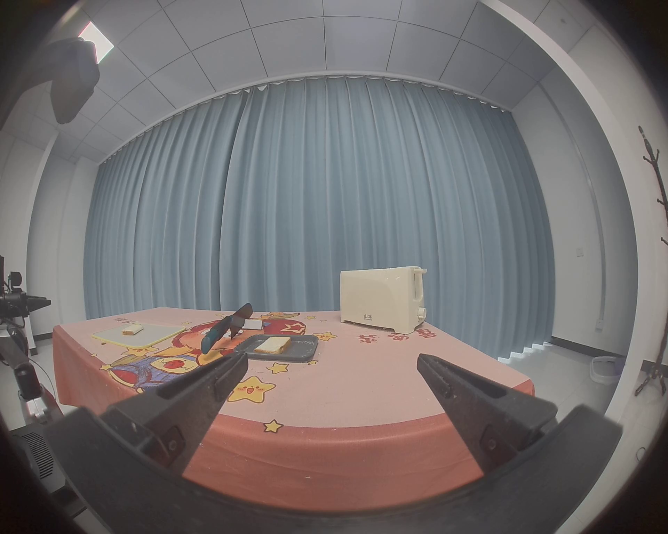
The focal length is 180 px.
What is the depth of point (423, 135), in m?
1.244
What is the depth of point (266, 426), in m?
0.142
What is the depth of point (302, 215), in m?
1.224
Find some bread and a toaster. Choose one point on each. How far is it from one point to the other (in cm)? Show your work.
Bread: pixel (275, 345), depth ≈ 33.4 cm
Toaster: pixel (376, 297), depth ≈ 45.2 cm
Offset across the image ≈ 24.0 cm
Depth offset = 45.2 − 33.4 = 11.8 cm
Straight-line distance = √(offset across the image² + depth offset²) = √(24.0² + 11.8²) = 26.7 cm
